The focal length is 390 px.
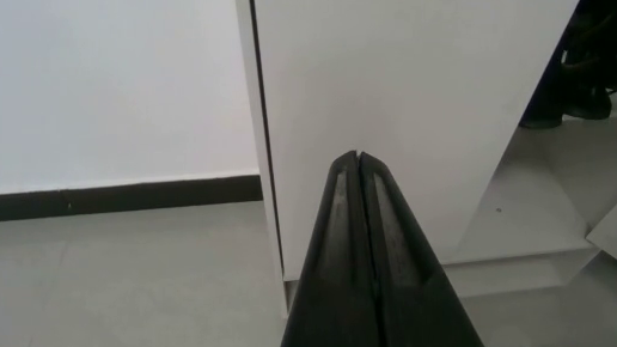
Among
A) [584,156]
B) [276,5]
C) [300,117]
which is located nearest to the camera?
[276,5]

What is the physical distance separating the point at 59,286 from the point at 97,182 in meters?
0.162

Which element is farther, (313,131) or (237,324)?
(237,324)

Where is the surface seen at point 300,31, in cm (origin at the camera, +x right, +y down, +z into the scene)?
(-0.5, -8.6, 23.7)

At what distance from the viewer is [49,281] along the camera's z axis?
0.583 meters

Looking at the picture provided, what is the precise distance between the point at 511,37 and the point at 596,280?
53.2 cm

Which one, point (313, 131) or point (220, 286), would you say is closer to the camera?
point (313, 131)

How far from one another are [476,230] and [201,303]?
0.402m

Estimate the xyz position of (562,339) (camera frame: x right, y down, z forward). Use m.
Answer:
(0.369, 0.241, 0.534)

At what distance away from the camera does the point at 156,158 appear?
1.949ft

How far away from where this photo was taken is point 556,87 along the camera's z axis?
0.361m

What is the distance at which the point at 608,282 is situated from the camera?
1.926ft

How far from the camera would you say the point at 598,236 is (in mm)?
485

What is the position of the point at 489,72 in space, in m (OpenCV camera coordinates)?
(0.133, -0.074, 0.278)

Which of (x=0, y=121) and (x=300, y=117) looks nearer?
(x=300, y=117)

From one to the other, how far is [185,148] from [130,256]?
190 mm

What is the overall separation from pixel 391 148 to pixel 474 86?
79 mm

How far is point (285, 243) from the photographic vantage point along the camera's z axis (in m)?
0.394

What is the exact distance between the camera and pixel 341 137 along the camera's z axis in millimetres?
303

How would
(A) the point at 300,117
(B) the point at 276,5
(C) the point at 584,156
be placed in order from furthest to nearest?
(C) the point at 584,156, (A) the point at 300,117, (B) the point at 276,5

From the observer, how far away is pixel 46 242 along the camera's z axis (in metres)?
0.620

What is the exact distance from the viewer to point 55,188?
60.9 cm

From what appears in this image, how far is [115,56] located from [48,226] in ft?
1.089
